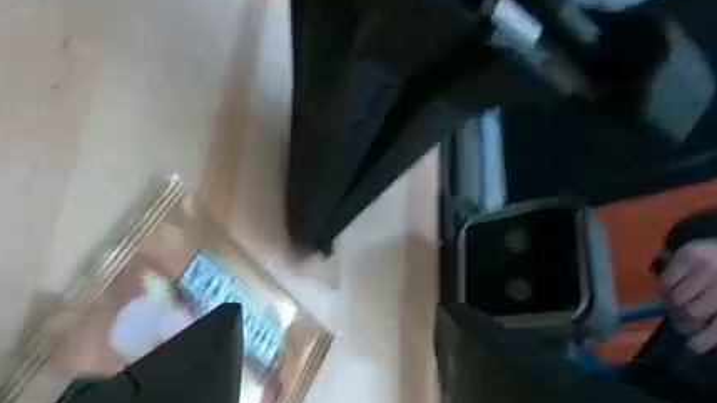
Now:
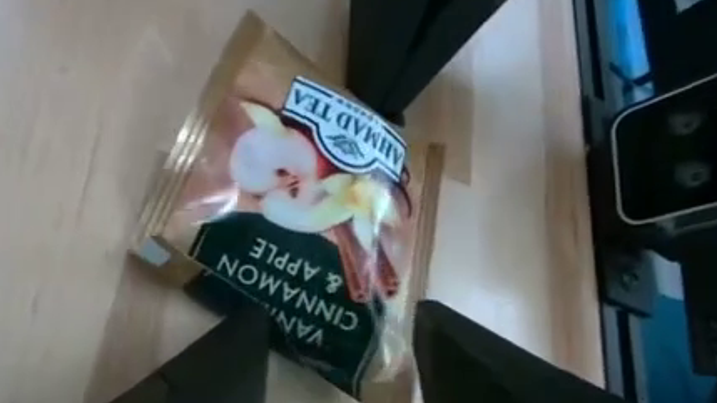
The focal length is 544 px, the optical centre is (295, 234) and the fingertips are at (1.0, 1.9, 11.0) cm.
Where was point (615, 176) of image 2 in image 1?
[461, 278]
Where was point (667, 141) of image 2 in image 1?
[502, 258]
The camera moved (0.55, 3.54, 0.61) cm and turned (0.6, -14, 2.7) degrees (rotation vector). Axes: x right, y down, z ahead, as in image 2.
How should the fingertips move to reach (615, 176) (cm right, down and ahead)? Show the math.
In image 1: (461, 278)
Lens distortion: small
Corrected for the turn = (461, 278) rotated by (-0.6, 14, -2.7) degrees = (624, 277)
Disparity in y = 277 − 176 = 101 px
Pixels from centre = 277 − 234 = 43 px
Depth = (focal length × move down − pixels from centre × move ahead) / disparity = (544 × 3.54 − 43 × 0.61) / 101 = (1925.76 − 26.23) / 101 = 1899.53 / 101 = 18.8 cm
Right of the camera = (x − centre x) × depth / focal length = (615 − 295) × 18.8 / 544 = 11.1 cm
Down from the camera = (y − centre y) × depth / focal length = (176 − 234) × 18.8 / 544 = -2.0 cm
From the fingertips = (right, down, depth) − fingertips = (11.1, -2.0, 18.8) − (1.0, 1.9, 11.0) = (10.1, -3.9, 7.8) cm
Between the fingers? no
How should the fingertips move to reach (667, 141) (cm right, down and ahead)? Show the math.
In image 1: (502, 258)
Lens distortion: small
Corrected for the turn = (502, 258) rotated by (-0.6, 14, -2.7) degrees = (675, 253)
Disparity in y = 253 − 141 = 112 px
Pixels from centre = 253 − 234 = 19 px
Depth = (focal length × move down − pixels from centre × move ahead) / disparity = (544 × 3.54 − 19 × 0.61) / 112 = (1925.76 − 11.59) / 112 = 1914.17 / 112 = 17.1 cm
Right of the camera ≈ 11.9 cm
Down from the camera ≈ -3.0 cm
From the fingertips = (right, down, depth) − fingertips = (11.9, -3.0, 17.1) − (1.0, 1.9, 11.0) = (10.9, -4.9, 6.1) cm
Between the fingers? no
